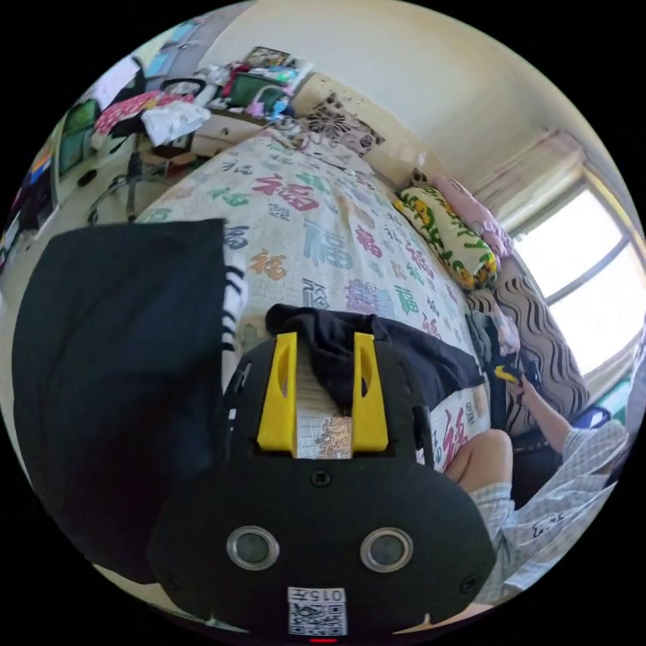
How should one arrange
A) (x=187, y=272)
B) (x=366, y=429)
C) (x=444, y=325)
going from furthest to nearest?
(x=444, y=325) → (x=187, y=272) → (x=366, y=429)

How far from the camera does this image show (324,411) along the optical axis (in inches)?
9.66

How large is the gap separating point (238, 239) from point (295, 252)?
0.107m

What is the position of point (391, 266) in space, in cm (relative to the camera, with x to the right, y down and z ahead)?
(19.6, -19.5, 54.0)

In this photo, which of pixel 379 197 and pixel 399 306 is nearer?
pixel 399 306

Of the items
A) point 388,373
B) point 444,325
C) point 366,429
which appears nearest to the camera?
point 366,429

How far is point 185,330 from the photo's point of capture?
11.2 cm

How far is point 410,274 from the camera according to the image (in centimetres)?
58.9

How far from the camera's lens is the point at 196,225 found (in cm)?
15.2

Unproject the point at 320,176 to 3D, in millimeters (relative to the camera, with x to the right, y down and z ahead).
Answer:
(-26, -617, 613)

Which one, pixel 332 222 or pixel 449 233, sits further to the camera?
pixel 449 233

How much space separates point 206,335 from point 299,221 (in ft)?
1.212

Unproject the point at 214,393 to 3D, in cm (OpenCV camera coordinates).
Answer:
(-8.6, 4.9, 12.4)

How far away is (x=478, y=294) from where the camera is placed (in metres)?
0.994

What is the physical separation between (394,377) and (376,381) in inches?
0.40

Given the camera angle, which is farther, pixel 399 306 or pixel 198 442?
pixel 399 306

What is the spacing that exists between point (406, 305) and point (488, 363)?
0.652 m

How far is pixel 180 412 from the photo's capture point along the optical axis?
9.9cm

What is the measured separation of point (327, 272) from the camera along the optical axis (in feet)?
1.190

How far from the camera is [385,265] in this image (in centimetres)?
52.0

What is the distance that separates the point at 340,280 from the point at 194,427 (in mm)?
342

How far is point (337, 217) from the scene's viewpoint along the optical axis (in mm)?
493

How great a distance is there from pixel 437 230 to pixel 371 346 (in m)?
1.272
